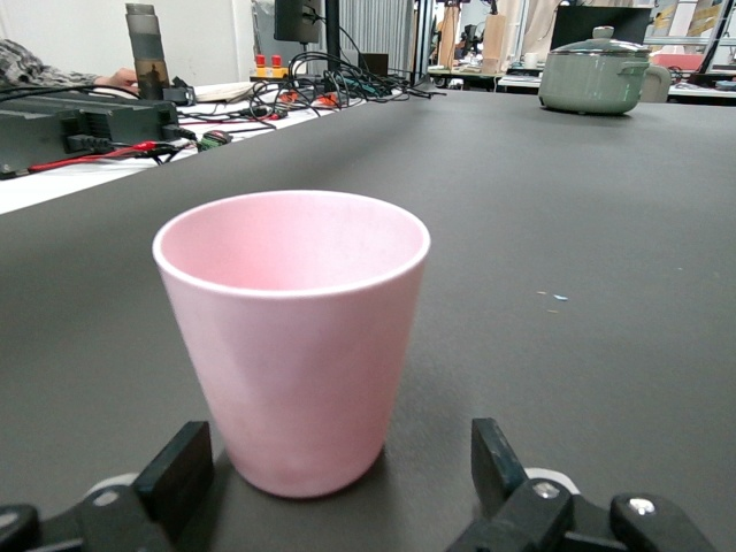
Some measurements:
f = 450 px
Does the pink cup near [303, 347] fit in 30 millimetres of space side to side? no
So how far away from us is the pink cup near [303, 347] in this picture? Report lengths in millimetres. The camera is 104 millimetres from the pink cup near [303, 347].
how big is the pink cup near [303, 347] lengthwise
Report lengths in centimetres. That's around 9.8 centimetres.
